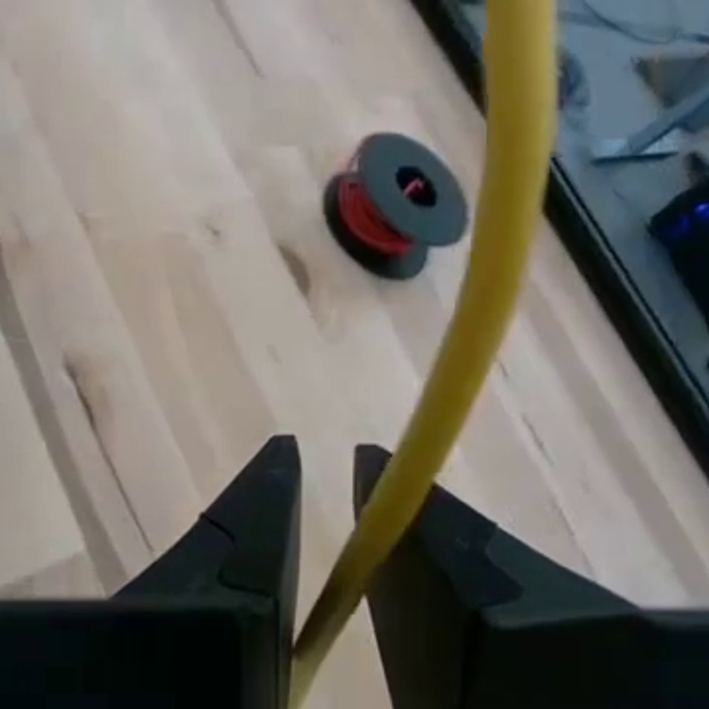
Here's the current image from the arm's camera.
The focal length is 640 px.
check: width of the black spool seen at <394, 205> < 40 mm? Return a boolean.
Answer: False
